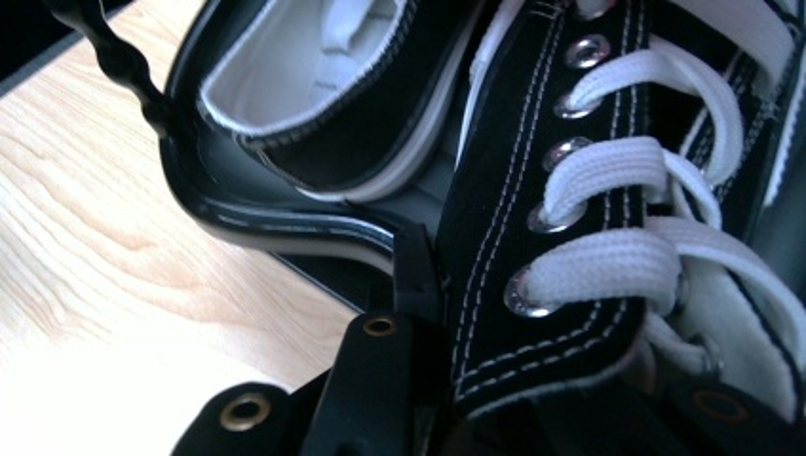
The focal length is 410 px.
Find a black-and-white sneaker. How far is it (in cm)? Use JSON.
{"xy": [354, 50], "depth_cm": 15.9}
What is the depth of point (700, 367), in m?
0.071
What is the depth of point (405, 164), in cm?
14.6
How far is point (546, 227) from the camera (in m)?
0.073
